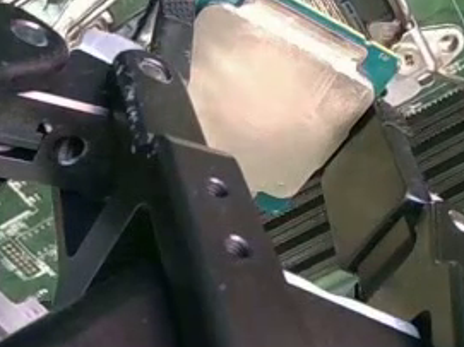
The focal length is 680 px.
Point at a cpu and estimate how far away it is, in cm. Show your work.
Pixel: (281, 91)
Endpoints: (194, 15), (341, 141)
Size in the image = √((341 - 194)² + (141 - 15)²) = 194 px
Actual size ≈ 4.3 cm
Depth = focal length · actual size / size in the image = 680 · 4.3 / 194 = 15.1 cm
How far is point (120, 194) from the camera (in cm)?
9.6
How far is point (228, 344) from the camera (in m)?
0.064
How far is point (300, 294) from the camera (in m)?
0.087
